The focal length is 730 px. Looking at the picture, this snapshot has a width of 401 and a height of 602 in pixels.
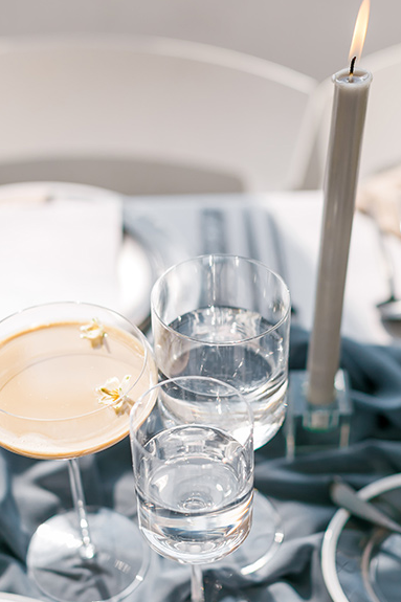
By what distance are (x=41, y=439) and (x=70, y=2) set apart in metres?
1.83

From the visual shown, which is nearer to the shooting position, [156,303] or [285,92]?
[156,303]

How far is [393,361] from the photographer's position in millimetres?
801

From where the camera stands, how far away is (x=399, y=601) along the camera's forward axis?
61 centimetres

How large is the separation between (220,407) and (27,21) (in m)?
1.89

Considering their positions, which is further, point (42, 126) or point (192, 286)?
point (42, 126)

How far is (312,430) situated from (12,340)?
31 centimetres

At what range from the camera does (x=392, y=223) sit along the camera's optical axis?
99cm

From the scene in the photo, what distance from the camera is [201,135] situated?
4.65 feet

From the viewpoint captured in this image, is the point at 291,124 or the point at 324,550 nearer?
the point at 324,550

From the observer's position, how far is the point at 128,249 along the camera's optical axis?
91cm

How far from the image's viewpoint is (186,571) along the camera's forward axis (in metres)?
0.64

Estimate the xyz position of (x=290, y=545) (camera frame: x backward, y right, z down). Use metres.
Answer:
(-0.65, 0.08, 0.22)

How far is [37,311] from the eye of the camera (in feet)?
2.09

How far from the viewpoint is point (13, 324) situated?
2.06ft

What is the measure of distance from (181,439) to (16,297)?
34 cm

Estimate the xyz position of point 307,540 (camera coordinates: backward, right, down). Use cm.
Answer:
(-66, 10, 22)

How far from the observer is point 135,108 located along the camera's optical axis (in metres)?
1.40

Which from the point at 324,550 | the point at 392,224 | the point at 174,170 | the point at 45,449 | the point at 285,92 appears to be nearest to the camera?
the point at 45,449

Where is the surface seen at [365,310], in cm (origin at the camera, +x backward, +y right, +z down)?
(-90, 20, 1)

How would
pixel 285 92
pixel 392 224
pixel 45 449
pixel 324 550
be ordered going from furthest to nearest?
pixel 285 92
pixel 392 224
pixel 324 550
pixel 45 449

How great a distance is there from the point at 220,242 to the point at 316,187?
1.17m

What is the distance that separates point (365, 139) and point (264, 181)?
20cm
